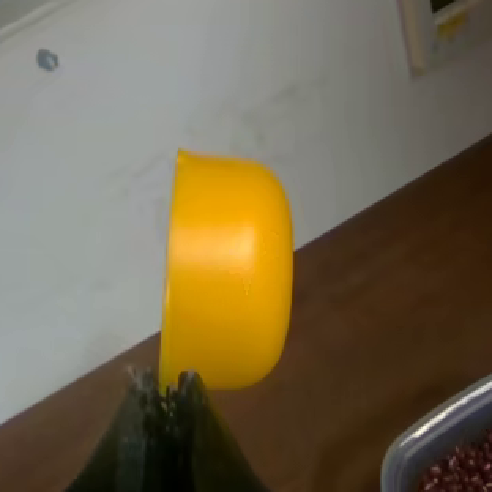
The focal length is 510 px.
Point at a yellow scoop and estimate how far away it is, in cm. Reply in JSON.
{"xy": [229, 278], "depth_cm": 10.8}
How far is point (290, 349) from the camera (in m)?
0.518
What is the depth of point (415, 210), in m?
0.596
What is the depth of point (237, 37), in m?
0.492
